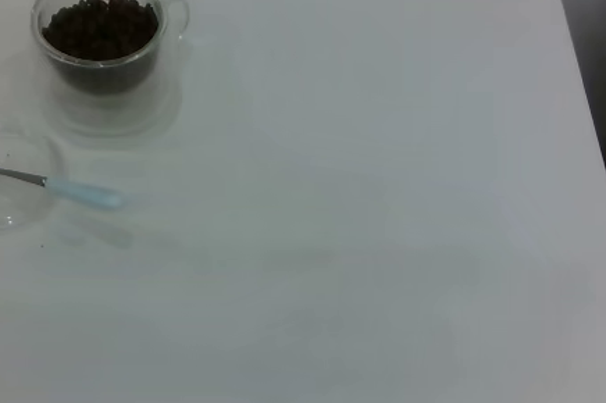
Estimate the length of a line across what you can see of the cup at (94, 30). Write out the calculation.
Real size ≈ 8.7 cm
Opposite edges: (32, 10), (160, 52)
Size in pixels = √((160 - 32)² + (52 - 10)²) = 135 px
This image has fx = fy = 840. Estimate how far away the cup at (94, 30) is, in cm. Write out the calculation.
Depth = focal length · real size / size in pixels = 840 · 8.7 / 135 = 54.1 cm
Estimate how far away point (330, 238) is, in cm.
55.1
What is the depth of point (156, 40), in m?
0.536
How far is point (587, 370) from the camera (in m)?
0.507
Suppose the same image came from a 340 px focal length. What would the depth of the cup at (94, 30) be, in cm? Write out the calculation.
Depth = focal length · real size / size in pixels = 340 · 8.7 / 135 = 21.9 cm
